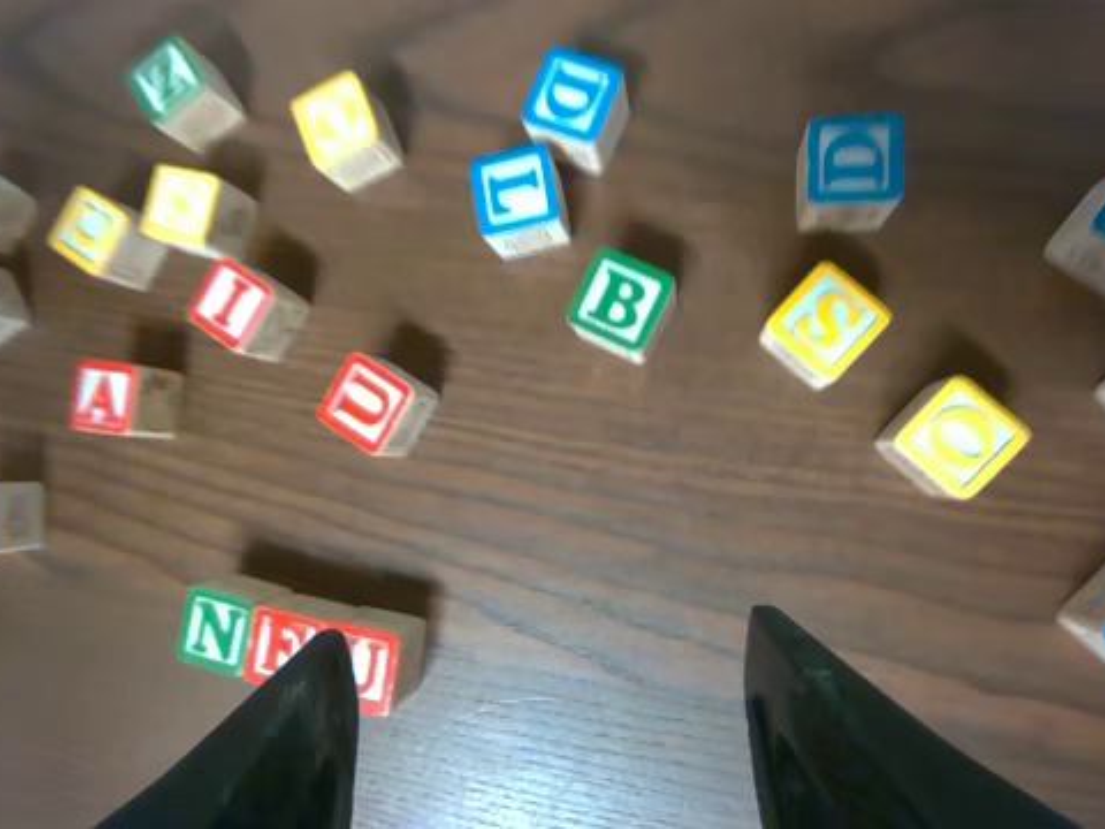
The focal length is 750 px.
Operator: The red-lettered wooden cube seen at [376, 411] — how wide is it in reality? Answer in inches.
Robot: 1.5
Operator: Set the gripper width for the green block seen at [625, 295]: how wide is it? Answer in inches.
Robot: 1.2
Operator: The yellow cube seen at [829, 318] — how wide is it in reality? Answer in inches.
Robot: 1.4
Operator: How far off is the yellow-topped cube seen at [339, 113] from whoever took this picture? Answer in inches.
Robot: 11.6
